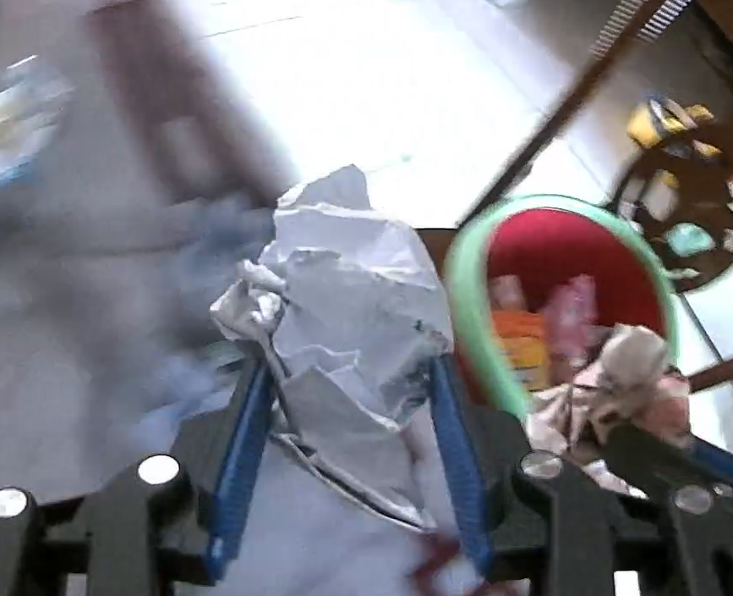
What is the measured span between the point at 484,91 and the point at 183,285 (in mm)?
1527

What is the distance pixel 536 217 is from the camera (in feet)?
1.548

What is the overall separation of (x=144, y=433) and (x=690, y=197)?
21.23 inches

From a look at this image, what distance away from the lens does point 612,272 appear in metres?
0.494

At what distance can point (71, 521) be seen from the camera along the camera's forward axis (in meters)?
0.071

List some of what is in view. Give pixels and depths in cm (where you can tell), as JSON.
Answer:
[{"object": "blue-and-clear plastic wrapper", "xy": [2, 122]}, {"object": "crumpled white paper ball", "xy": [349, 291], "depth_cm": 11.6}, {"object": "wrapper wad", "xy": [620, 376], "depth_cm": 14.9}]

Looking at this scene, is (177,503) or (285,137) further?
(285,137)

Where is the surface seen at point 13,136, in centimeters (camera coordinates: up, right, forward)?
(8.7, -20.3, 23.8)

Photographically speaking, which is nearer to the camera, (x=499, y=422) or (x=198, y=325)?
(x=499, y=422)

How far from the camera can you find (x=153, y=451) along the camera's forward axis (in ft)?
0.694

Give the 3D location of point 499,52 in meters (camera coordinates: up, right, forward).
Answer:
(0.858, 0.479, 1.661)

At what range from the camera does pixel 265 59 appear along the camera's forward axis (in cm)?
132.2

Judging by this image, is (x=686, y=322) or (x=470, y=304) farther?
(x=686, y=322)

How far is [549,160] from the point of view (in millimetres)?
1512

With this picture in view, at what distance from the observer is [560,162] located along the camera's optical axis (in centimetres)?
152.6

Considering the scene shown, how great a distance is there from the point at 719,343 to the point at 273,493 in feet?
5.631

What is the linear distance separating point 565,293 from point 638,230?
0.428 ft

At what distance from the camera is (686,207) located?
479 mm
